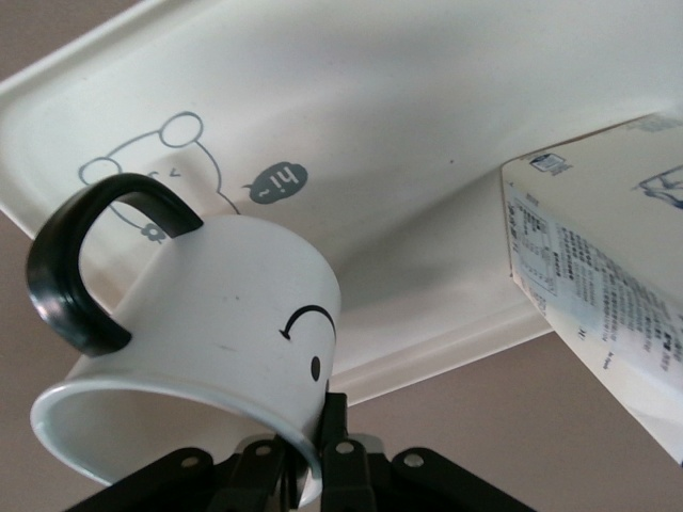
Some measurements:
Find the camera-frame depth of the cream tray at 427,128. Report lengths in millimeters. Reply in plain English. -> That's 179 mm.
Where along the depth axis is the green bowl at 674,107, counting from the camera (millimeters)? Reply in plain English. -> There isn't a green bowl in this view.
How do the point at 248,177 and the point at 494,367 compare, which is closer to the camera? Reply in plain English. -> The nearer one is the point at 248,177.
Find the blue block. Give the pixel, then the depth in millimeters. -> I don't see any blue block in this image.
